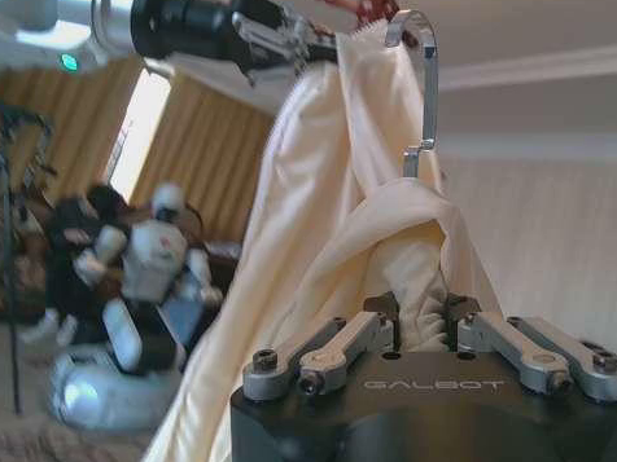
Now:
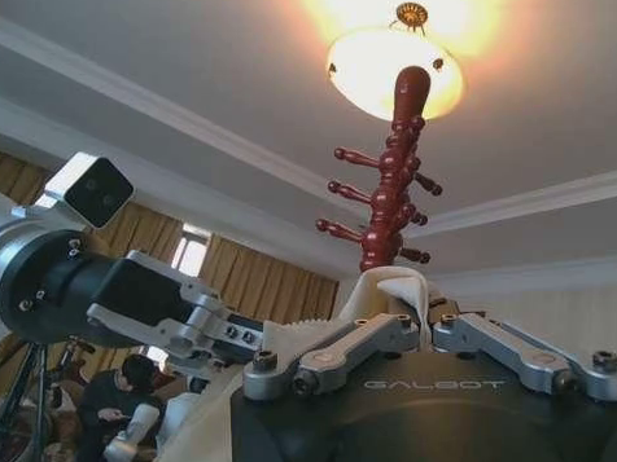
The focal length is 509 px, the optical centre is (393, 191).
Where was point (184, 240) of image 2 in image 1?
[146, 72]
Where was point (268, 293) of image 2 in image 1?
[233, 137]
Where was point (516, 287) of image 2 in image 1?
[477, 155]
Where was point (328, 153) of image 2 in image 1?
out of view
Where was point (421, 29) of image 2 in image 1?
out of view
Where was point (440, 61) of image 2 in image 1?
out of view
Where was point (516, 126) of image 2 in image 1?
out of view
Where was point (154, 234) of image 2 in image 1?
[114, 65]
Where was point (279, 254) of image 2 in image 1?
[245, 99]
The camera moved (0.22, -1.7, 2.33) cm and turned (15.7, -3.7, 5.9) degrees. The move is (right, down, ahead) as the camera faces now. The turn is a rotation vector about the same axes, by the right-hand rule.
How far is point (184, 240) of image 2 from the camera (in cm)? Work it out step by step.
Same point in image 1: (146, 72)
Lens distortion: small
With the camera's turn undone = (146, 72) rotated by (-15.7, 3.7, -5.9) degrees = (186, 238)
Disparity in x = 186 - 184 = 2 px, too small to triangulate
Depth by eye ~ 505.2 cm
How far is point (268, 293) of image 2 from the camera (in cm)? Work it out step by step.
Same point in image 1: (233, 137)
Lens distortion: small
With the camera's turn undone = (233, 137) rotated by (-15.7, 3.7, -5.9) degrees = (269, 292)
Disparity in x = 269 - 268 = 1 px, too small to triangulate
Depth by eye ~ 539.1 cm
